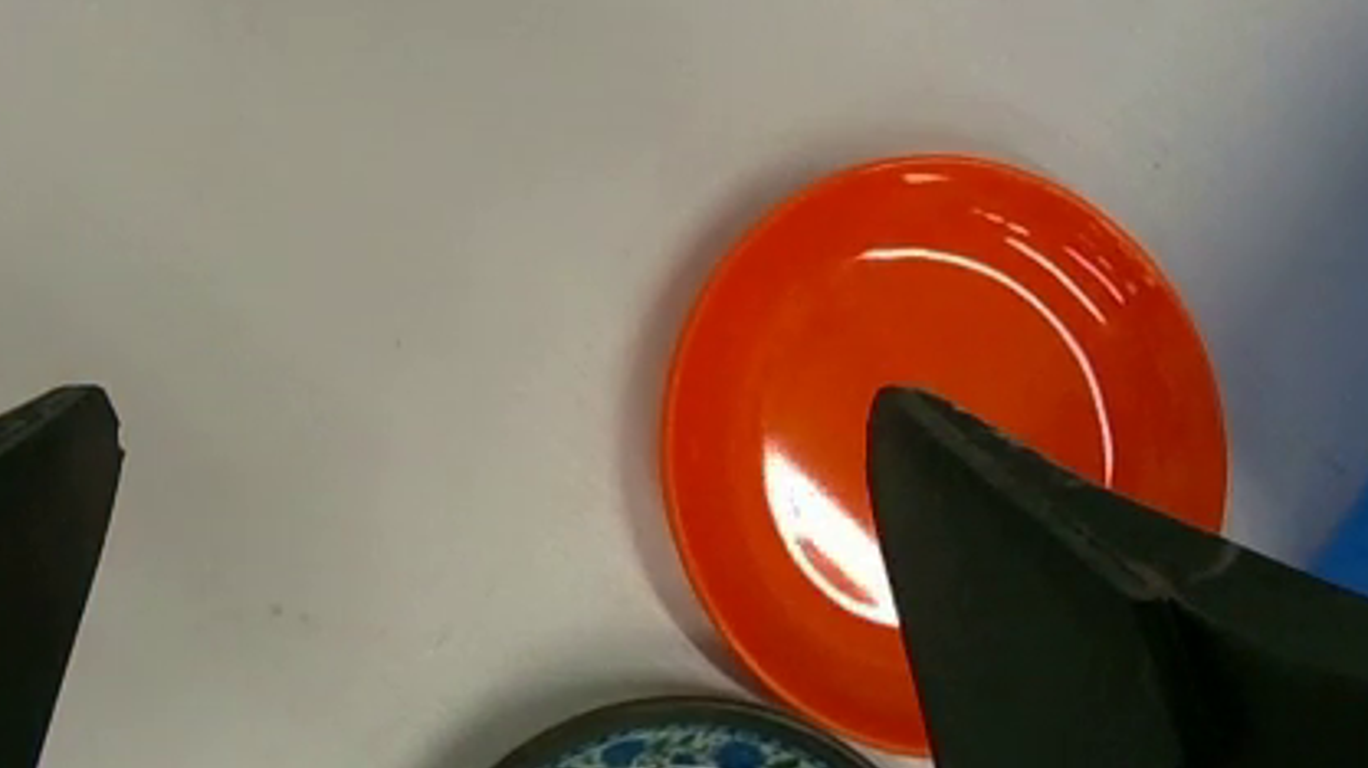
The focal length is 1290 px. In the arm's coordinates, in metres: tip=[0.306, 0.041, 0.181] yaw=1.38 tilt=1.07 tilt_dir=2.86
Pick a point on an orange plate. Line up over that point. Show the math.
Orange plate: pixel (962, 280)
Where the gripper would land: (430, 460)
Gap right in the image ≈ 0.139 m
Gap up in the image ≈ 0.046 m
Image right, in the arm's axes = (cos(yaw), sin(yaw)) = (cos(1.38), sin(1.38)) = (0.190, 0.982)
Image up, in the arm's axes = (-sin(yaw), cos(yaw)) = (-0.982, 0.190)
Move = gap right × image right + gap up × image up = 0.139 × (0.190, 0.982) + 0.046 × (-0.982, 0.190) = (-0.019, 0.145) m
New position = tip + move = (0.306, 0.041) + (-0.019, 0.145) = (0.287, 0.186) m
Distance to move = √((-0.019)² + 0.145²) = 0.146 m
Lined up before the move (within 0.02 m)? 0.146 ≥ 0.02, so no
